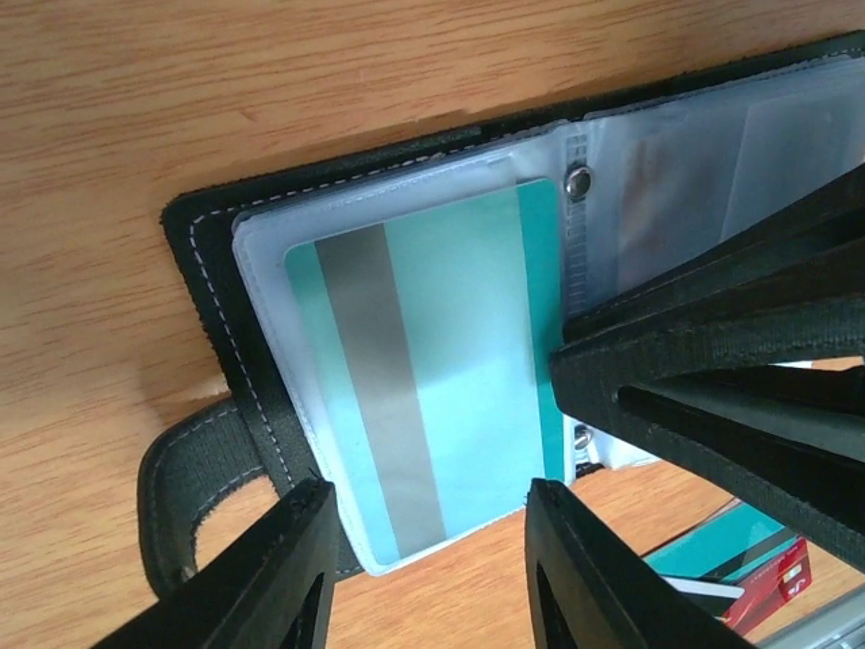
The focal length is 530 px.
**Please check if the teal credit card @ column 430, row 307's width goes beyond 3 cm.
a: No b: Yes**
b

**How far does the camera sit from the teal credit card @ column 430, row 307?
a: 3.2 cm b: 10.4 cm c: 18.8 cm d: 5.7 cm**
b

